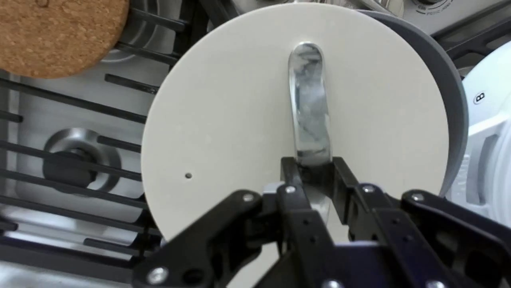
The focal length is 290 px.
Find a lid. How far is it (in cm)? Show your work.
Position in the image: (231, 112)
Opposite edges: (143, 136), (437, 85)
Span in the image = √((437 - 143)² + (136 - 85)²) = 298 px
True span ≈ 17.7 cm
Distance = focal length × true span / span in the image = 290 × 17.7 / 298 = 17.2 cm
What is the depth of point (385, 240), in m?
0.090
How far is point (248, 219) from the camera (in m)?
0.113
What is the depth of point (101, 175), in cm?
37.0
